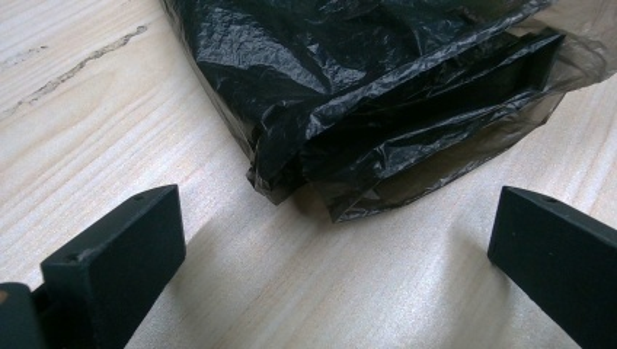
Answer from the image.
Q1. Pixel (565,144) — depth, in meters? Leave out the unit.
A1. 0.120

Q2. Pixel (466,70) — depth, in meters? Leave out the unit.
A2. 0.080

Q3. Pixel (384,79) — depth, in meters? Leave out the unit.
A3. 0.072

Q4. Pixel (128,15) — depth, in meters? Leave out the unit.
A4. 0.150

Q5. Pixel (565,304) — depth, in meters? Leave out the unit.
A5. 0.068

Q6. Pixel (383,310) — depth, in meters? Leave out the unit.
A6. 0.094

Q7. How far is pixel (128,15) away from pixel (383,310), in meters? Leave out the unit.
A7. 0.169

